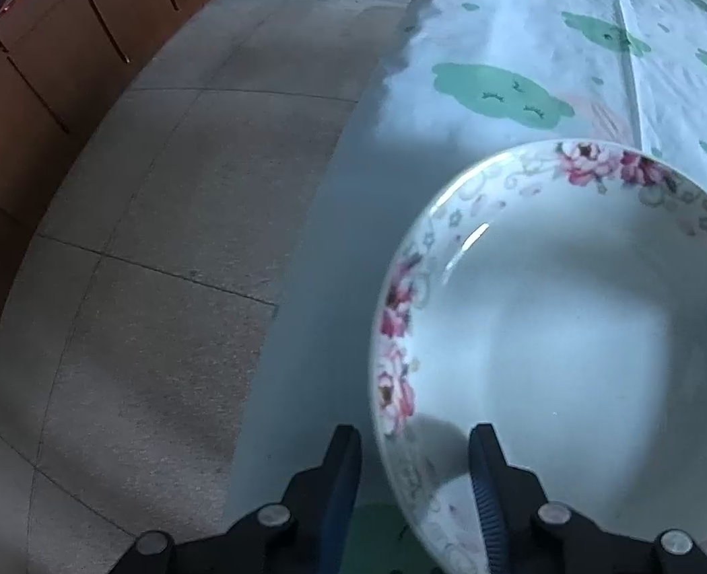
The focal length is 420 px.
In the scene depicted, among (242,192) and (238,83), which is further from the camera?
(238,83)

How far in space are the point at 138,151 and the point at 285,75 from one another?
0.601 m

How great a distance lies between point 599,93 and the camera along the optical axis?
0.182 metres

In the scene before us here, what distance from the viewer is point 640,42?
0.672 feet

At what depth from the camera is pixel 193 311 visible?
107.4 cm

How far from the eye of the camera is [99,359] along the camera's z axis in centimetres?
105.4

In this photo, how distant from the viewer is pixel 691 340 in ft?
0.403

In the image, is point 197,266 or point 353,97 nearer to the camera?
point 197,266

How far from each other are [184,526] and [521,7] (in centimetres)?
116.9

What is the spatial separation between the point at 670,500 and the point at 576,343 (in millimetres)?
73

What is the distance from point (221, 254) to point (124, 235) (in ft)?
1.273

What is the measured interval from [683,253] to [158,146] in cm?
153.7

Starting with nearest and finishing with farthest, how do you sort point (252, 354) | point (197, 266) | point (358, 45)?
point (252, 354)
point (197, 266)
point (358, 45)

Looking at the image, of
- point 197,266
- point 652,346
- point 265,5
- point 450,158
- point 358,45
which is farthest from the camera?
point 265,5

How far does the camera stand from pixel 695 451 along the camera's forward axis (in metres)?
0.106

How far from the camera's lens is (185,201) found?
120.5 centimetres

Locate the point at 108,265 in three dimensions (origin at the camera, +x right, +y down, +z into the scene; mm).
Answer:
(-792, -90, 1161)

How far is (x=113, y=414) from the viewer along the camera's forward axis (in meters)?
0.993

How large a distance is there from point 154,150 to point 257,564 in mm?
1535

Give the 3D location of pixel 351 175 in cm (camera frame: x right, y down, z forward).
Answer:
(-0.2, -4.7, 16.8)

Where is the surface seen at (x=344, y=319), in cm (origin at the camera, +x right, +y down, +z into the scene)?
(-0.3, 1.1, 14.4)

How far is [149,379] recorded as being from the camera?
1019 millimetres

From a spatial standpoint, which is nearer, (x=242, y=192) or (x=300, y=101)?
(x=242, y=192)
